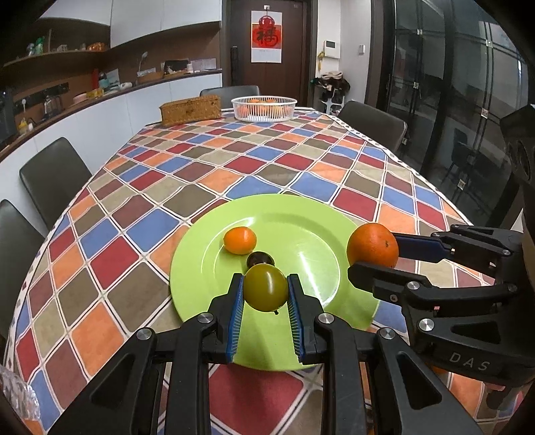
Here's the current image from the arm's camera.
Q: Putting the small orange fruit near (372, 243) and the green plum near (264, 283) in a lunchbox without changing their sideways order in the image, on which side does the green plum end up: left or right?
A: left
Q: If the photo is flipped horizontally, on which side of the small orange fruit near (372, 243) would the green plum appear: left or right?
A: right
